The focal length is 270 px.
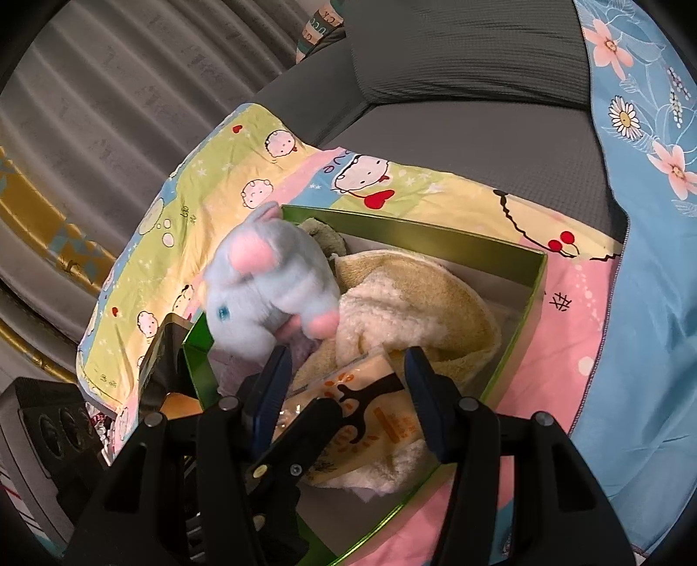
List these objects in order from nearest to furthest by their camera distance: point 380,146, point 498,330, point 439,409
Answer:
point 439,409 < point 498,330 < point 380,146

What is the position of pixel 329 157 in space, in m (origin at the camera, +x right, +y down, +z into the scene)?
(-0.041, -0.246, 0.476)

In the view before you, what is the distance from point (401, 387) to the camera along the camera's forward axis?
114mm

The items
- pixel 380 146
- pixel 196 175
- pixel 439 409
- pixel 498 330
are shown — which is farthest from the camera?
pixel 196 175

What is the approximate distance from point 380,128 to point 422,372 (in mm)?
528

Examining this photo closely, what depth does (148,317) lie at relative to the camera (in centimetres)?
53.5

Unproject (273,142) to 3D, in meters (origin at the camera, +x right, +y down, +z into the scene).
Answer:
(-0.176, -0.328, 0.535)

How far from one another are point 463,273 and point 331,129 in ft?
1.936

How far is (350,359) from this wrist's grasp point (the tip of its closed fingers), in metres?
0.014

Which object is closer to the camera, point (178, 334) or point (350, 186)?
point (178, 334)

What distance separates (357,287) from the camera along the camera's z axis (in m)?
0.170

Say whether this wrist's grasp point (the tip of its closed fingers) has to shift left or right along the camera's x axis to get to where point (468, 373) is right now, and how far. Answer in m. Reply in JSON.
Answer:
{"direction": "right", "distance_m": 0.061}

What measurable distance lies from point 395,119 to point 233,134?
366mm

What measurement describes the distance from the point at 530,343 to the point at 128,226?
1.182 m

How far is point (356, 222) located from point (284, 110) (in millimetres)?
519

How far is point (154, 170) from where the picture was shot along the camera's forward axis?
73.7cm

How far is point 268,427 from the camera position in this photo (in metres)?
0.077

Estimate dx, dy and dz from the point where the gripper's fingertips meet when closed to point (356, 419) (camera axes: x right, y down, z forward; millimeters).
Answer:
(2, 25, -19)

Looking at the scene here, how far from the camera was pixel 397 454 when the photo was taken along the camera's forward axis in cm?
12.1

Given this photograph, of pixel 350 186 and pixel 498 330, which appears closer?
pixel 498 330

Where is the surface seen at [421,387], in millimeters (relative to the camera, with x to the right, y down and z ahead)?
(26, 37, 90)

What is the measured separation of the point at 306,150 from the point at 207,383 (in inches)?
20.57

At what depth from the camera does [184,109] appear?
707mm

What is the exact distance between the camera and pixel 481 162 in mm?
277

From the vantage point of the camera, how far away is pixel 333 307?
157mm

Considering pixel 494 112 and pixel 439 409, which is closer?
pixel 439 409

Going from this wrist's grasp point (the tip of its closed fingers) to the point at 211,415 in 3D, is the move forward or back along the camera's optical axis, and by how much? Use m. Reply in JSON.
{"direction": "back", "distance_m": 0.063}
